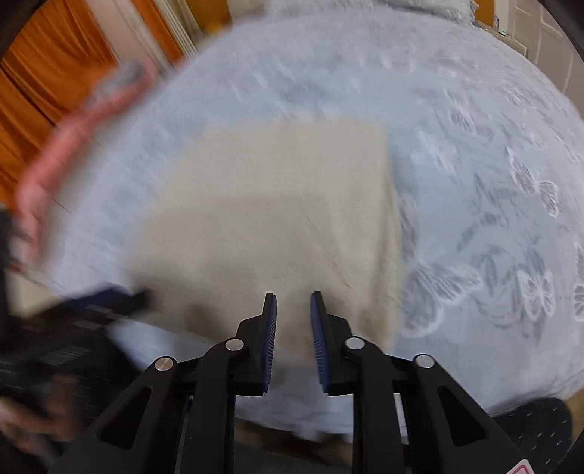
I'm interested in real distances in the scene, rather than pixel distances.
[request] Determine the distance from the spot at x=347, y=63 to the spot at x=129, y=92. Tell me briefly.
[reply] Around 163.1 cm.
[request] Would you say the spot at x=487, y=262 or the spot at x=382, y=117 is farther from the camera? Answer in a sentence.
[reply] The spot at x=382, y=117 is more distant.
[request] i need the depth for the spot at x=381, y=334
Answer in a sentence.
[reply] That's 17.0 cm.
